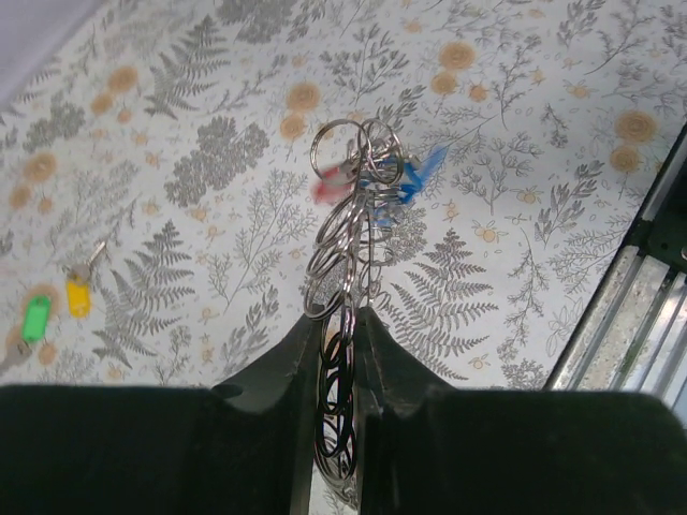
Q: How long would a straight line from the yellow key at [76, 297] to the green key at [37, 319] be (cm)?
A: Roughly 4.6 centimetres.
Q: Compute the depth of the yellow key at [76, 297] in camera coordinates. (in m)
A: It's roughly 0.438 metres from the lens.
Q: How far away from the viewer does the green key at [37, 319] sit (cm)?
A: Approximately 43.4 centimetres.
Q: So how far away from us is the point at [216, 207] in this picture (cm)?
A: 45.2 centimetres from the camera.
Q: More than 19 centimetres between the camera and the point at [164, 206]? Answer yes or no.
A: Yes
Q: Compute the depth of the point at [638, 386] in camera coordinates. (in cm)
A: Maybe 35.7 centimetres.
